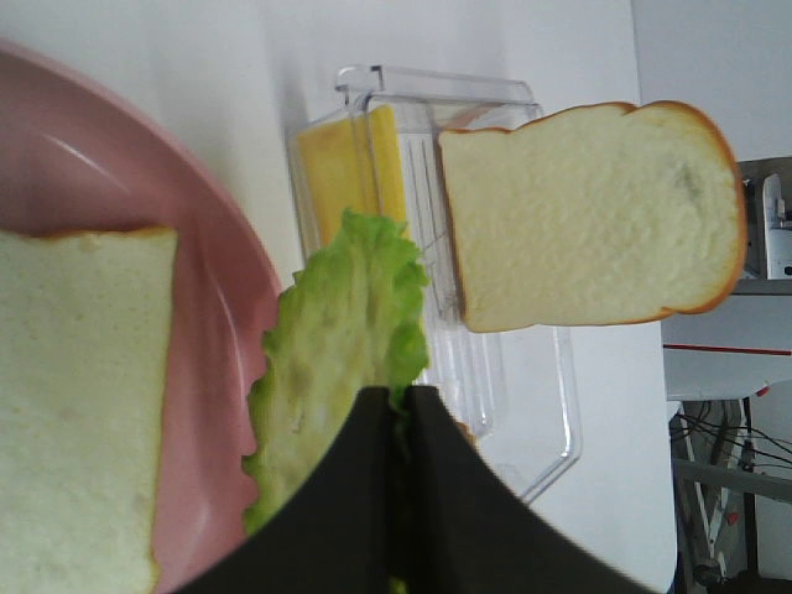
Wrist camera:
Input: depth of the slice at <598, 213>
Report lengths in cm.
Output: 28.2 cm.
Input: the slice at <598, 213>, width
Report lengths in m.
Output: 0.130 m.
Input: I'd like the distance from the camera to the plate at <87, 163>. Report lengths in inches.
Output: 7.2 in.
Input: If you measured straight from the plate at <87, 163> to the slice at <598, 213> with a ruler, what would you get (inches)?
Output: 8.3 in.
